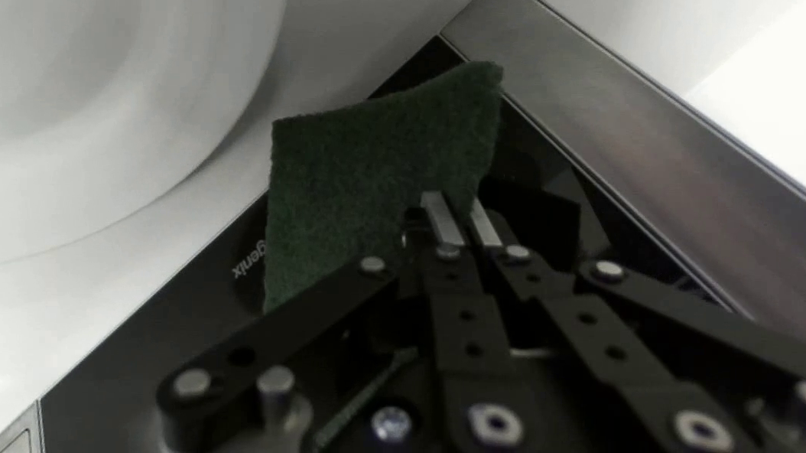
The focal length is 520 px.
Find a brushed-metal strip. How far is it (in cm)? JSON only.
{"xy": [629, 143], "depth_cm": 18.5}
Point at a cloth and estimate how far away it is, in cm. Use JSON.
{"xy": [362, 171], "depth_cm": 18.3}
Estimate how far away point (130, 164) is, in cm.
22.4
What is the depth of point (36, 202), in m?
0.218
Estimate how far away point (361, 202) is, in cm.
18.2
